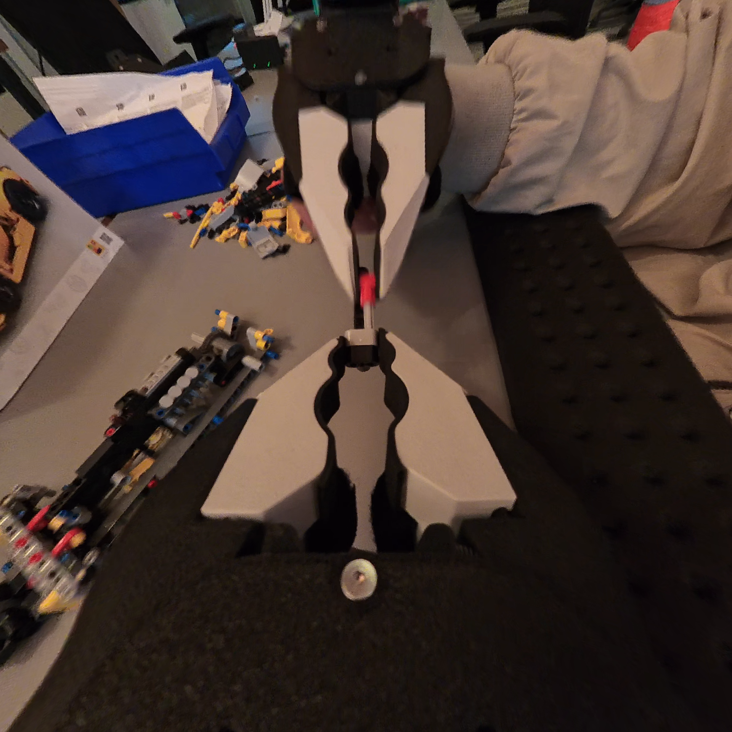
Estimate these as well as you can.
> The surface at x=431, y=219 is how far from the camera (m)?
about 0.319 m
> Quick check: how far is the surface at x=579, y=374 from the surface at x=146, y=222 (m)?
about 0.547 m
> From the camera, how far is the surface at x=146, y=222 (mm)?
about 436 mm
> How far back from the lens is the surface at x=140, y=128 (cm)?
about 37.4 cm
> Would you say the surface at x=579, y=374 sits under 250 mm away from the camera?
yes
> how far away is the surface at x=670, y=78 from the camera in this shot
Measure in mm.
about 219 mm
